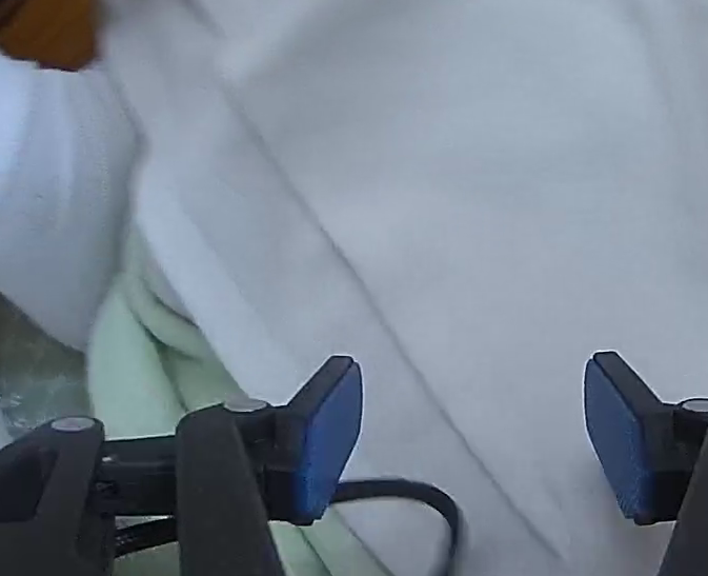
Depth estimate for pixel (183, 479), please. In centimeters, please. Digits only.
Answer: 8.4
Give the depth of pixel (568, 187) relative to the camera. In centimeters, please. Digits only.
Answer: 25.9
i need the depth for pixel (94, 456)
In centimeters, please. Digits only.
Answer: 8.9
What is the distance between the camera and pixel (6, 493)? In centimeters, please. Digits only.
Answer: 8.6
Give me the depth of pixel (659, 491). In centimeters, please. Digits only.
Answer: 9.7
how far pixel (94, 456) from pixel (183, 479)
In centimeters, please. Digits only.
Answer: 1.3
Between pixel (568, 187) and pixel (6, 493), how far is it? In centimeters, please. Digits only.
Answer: 21.5
